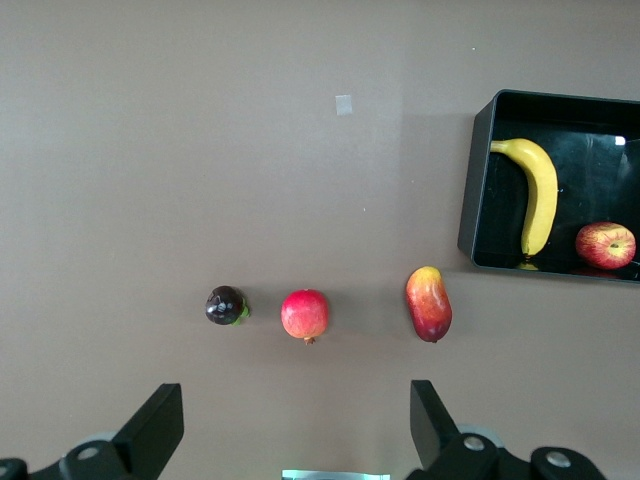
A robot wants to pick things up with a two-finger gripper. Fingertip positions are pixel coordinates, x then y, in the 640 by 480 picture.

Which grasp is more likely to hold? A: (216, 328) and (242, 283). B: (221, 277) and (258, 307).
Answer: A

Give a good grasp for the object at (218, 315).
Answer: [[208, 286], [246, 321]]

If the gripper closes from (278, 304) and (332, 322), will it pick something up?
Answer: Yes

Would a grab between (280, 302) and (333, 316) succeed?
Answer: Yes

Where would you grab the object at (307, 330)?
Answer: [[278, 306], [332, 320]]

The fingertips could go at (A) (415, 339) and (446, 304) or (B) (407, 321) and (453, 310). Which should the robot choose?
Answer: B

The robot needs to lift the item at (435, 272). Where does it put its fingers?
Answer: [[402, 309], [453, 297]]

